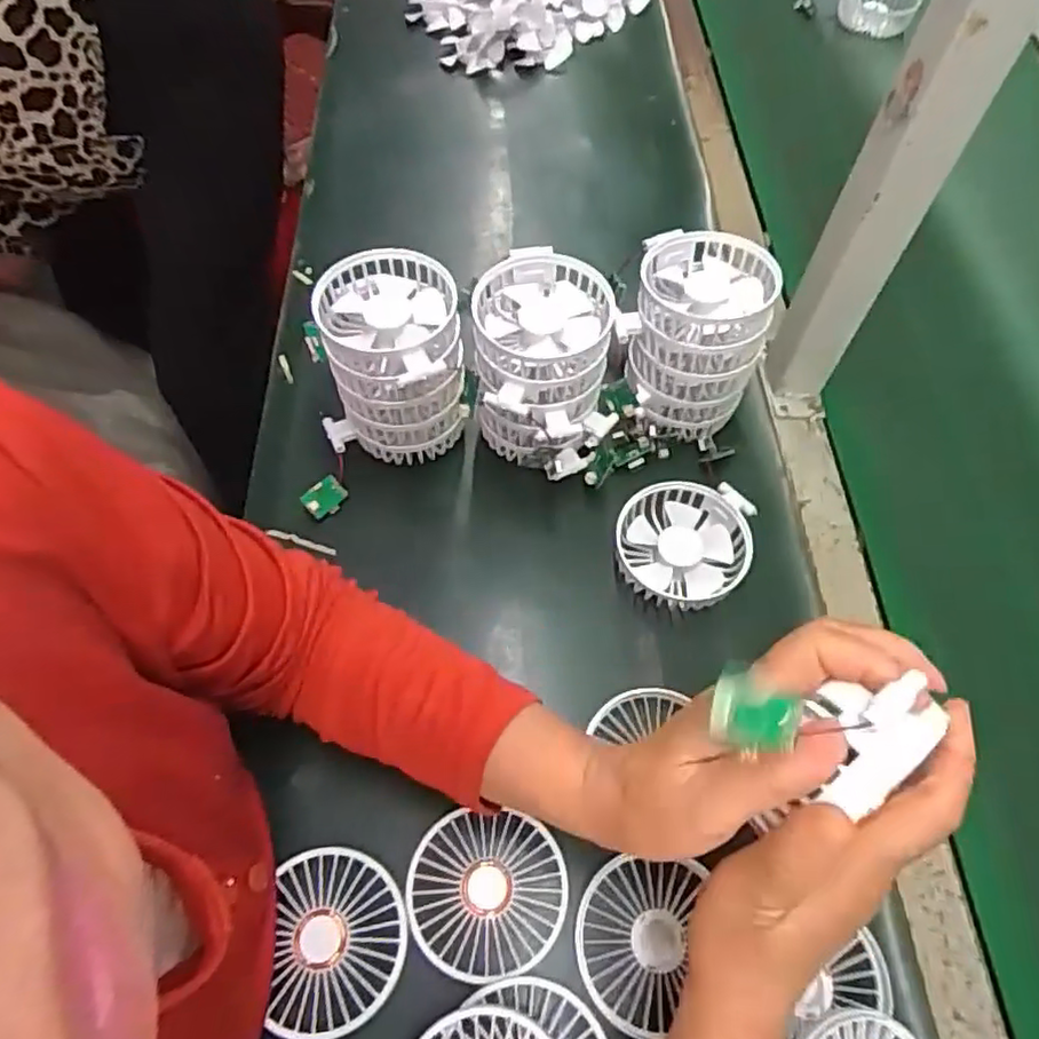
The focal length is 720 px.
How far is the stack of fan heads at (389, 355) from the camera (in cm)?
51.1
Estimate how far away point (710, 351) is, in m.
0.479
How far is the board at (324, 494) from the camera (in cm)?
52.3
